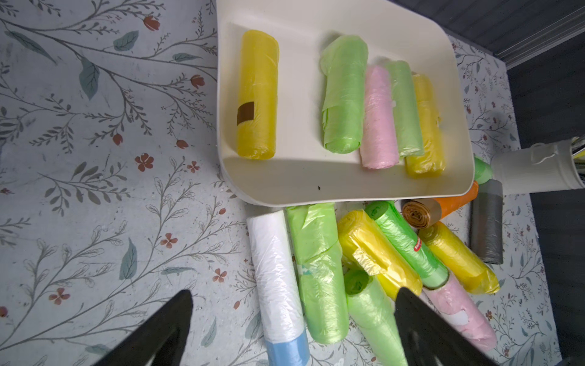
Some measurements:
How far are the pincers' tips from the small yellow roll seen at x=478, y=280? About 38.0 centimeters straight-line.
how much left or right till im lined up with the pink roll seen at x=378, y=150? I'd say 11.9 centimeters right.
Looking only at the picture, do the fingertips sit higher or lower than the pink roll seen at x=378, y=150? In the picture, the fingertips appear lower than the pink roll seen at x=378, y=150.
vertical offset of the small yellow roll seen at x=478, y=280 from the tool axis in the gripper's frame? Go 18.3 centimeters down.
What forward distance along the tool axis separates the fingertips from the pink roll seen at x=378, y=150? Around 20.7 centimeters forward.
